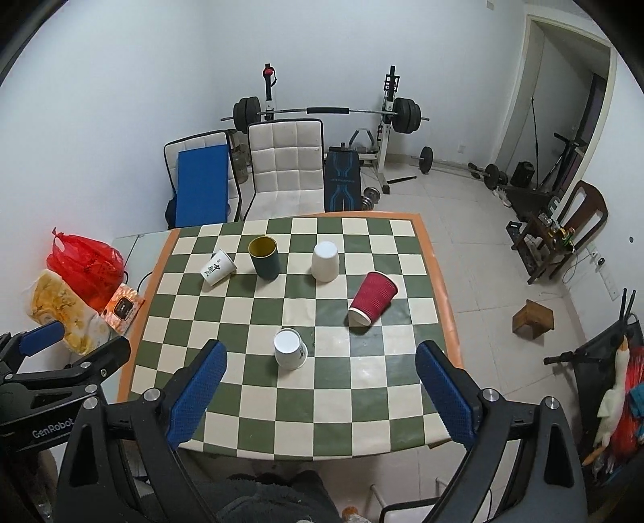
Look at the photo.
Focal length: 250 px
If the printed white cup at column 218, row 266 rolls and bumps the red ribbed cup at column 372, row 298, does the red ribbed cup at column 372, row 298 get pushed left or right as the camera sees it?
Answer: Right
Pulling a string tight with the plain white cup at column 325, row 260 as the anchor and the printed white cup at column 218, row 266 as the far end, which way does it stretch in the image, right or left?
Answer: Left
